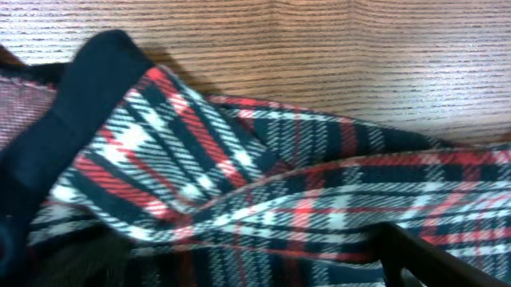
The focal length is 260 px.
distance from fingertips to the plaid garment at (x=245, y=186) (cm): 2
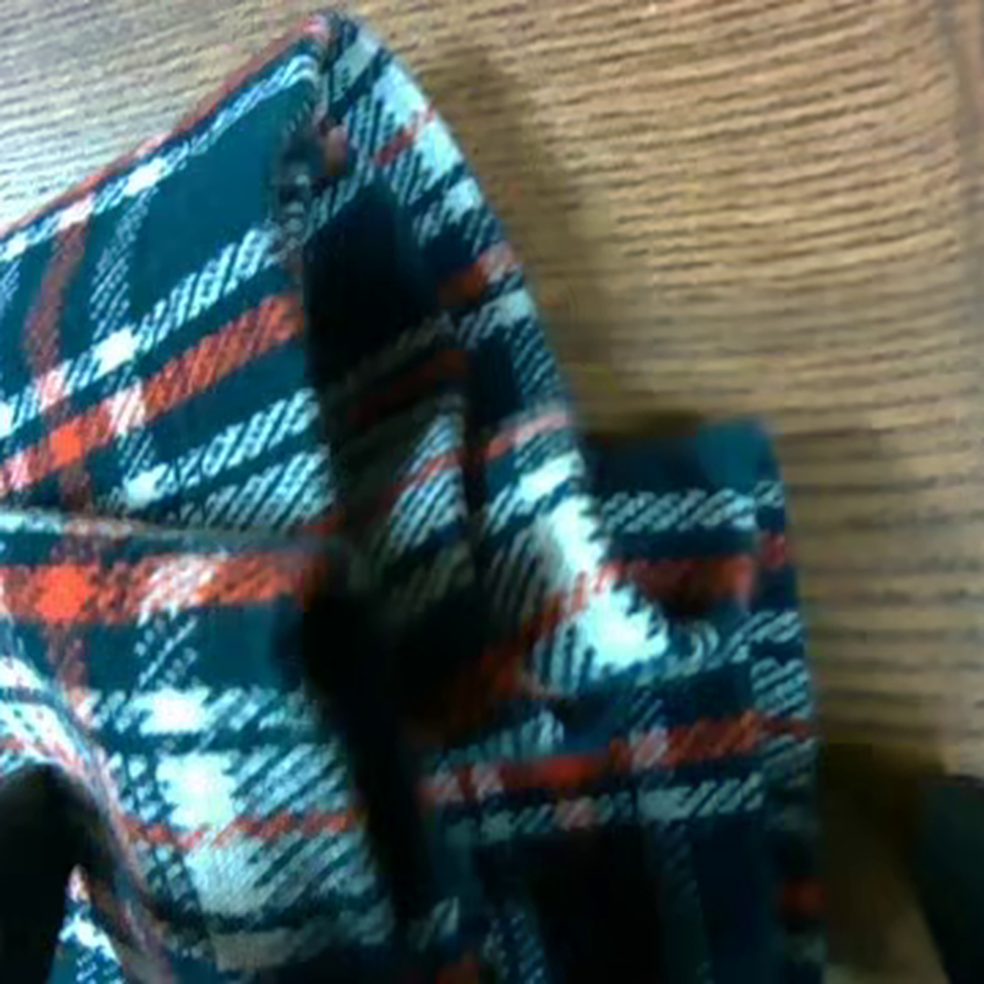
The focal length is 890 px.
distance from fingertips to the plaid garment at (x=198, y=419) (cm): 5
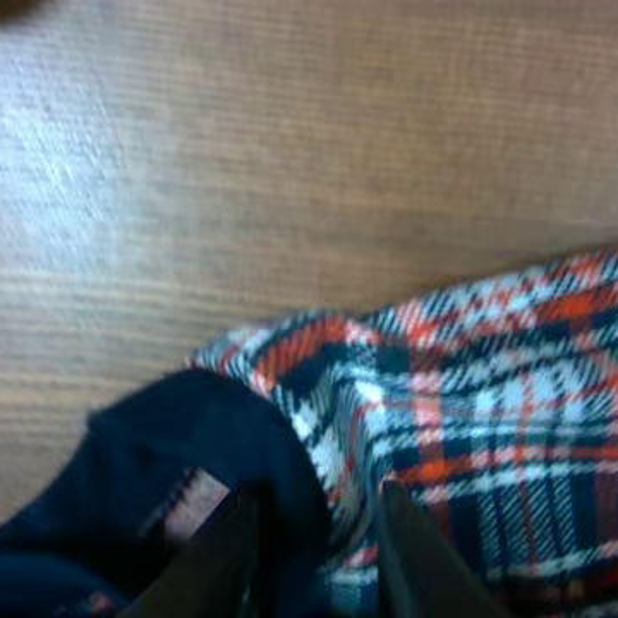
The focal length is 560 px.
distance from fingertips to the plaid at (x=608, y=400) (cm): 8
